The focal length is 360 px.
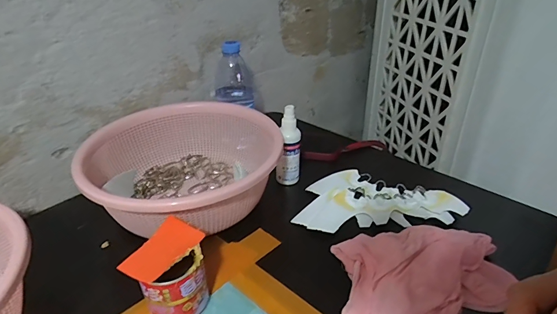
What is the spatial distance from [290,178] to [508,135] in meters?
0.531

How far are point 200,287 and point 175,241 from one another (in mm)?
55

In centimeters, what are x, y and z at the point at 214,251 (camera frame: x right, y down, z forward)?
(-8.3, 12.3, 46.8)

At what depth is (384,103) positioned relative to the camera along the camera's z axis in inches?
37.20

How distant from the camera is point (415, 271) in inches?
15.70

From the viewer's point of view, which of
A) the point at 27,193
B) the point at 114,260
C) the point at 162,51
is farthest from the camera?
the point at 162,51

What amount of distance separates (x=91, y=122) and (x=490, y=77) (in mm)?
693

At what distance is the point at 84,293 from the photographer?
43.9 centimetres

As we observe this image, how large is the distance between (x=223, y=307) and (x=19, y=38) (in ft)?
1.386

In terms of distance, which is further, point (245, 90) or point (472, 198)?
point (245, 90)

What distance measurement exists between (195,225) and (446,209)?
34.6 cm

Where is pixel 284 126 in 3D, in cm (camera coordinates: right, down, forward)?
(0.9, -4.7, 55.2)

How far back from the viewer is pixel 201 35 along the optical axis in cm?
66.4

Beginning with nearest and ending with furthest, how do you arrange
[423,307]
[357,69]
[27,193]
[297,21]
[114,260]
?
[423,307] < [114,260] < [27,193] < [297,21] < [357,69]

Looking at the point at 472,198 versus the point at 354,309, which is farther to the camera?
the point at 472,198

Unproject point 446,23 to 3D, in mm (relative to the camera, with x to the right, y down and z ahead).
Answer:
(320, -255, 689)

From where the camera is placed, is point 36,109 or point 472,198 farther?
point 472,198

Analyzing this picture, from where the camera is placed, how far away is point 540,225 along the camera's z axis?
0.538 metres

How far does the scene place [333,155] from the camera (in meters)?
0.642

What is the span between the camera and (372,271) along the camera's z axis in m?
0.412

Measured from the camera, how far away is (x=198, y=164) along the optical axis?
0.641 metres

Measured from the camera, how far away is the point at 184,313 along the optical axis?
37.1 centimetres

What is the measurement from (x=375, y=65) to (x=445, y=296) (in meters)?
0.711
